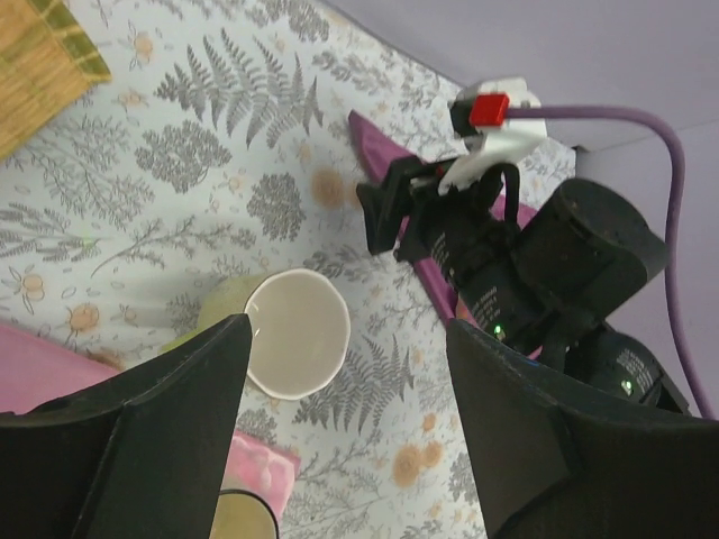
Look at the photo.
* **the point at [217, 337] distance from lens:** 11.9 centimetres
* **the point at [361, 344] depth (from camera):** 45.5 centimetres
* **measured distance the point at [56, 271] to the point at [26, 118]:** 9.8 centimetres
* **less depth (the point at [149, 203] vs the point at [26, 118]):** the point at [26, 118]
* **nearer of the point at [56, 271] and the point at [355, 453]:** the point at [56, 271]
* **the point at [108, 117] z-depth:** 31.8 centimetres
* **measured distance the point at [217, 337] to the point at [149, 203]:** 25.5 centimetres
